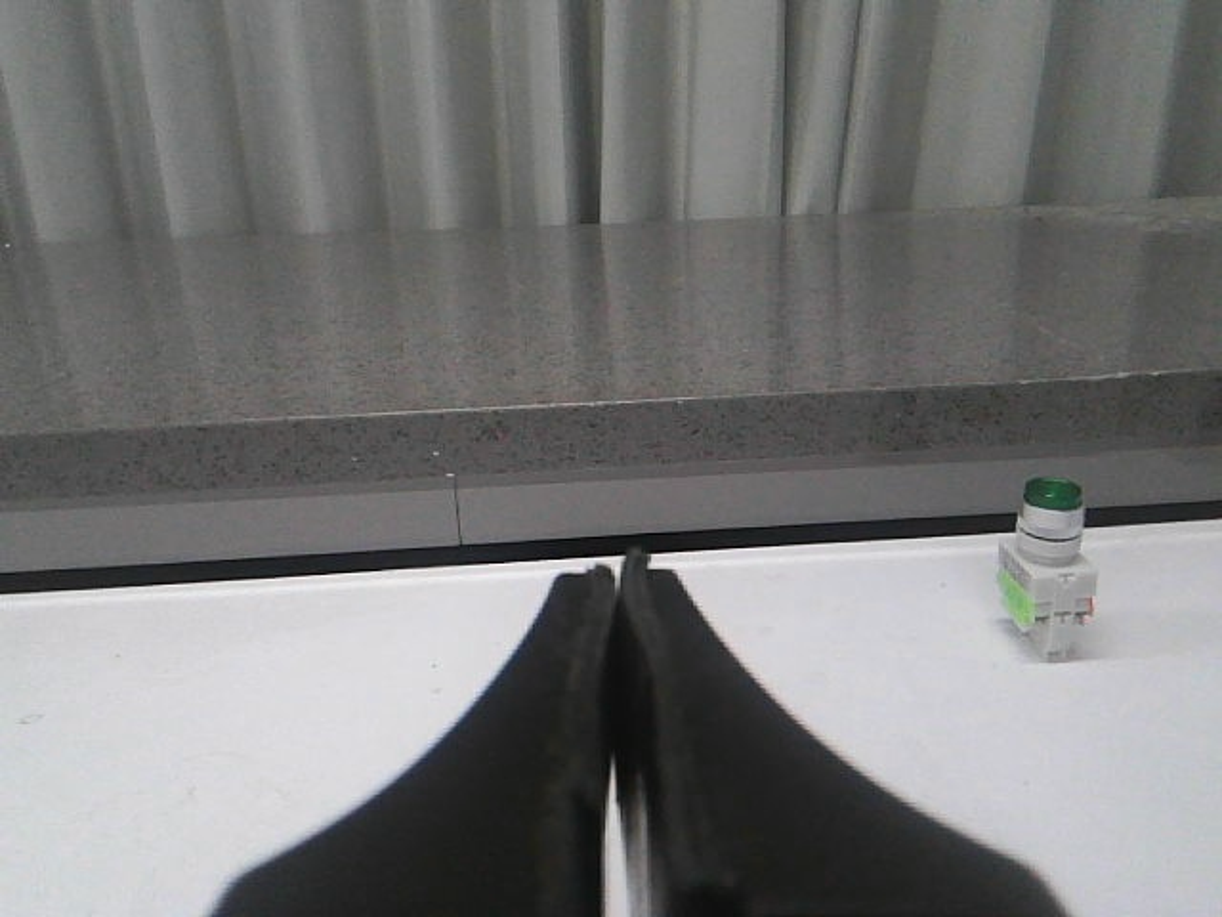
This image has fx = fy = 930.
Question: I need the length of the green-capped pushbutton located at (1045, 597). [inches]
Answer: 3.3 inches

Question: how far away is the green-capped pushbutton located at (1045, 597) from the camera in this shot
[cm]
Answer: 42.3 centimeters

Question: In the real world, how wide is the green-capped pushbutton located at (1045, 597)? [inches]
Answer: 1.6 inches

